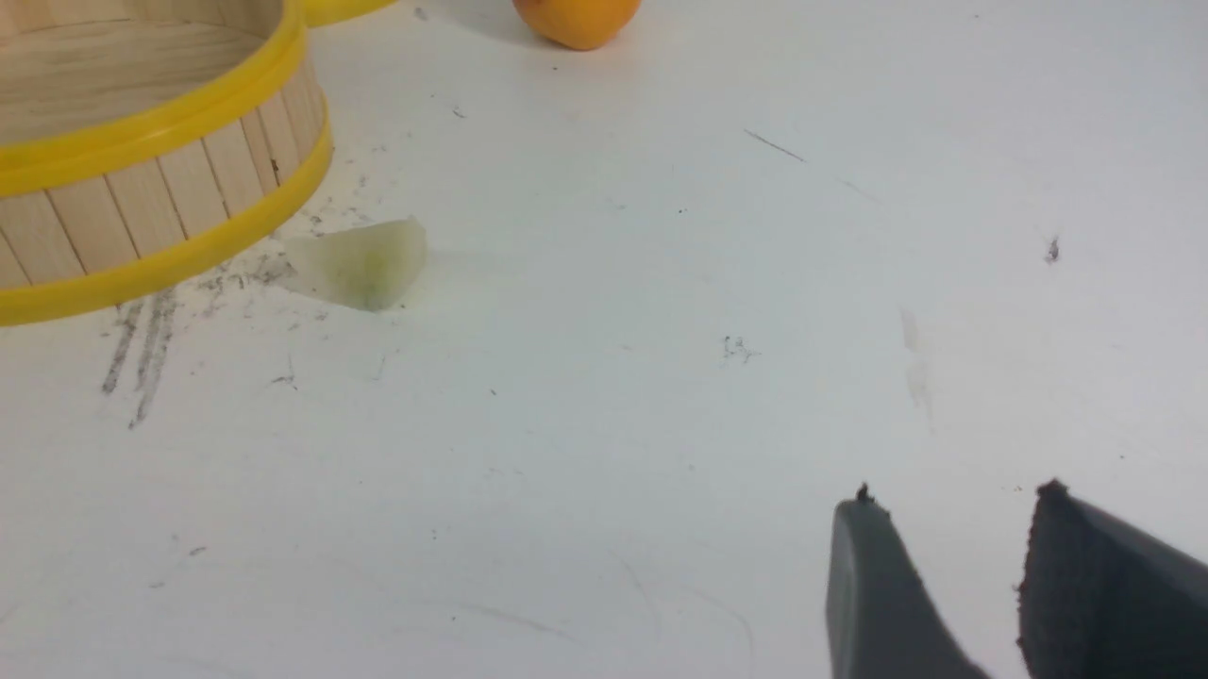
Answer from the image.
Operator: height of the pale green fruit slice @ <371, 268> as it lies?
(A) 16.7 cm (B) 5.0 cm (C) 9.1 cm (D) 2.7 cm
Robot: D
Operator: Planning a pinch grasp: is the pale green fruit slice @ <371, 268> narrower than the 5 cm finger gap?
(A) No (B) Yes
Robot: B
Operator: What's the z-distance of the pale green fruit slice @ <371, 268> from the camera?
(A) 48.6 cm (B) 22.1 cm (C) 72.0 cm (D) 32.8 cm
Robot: D
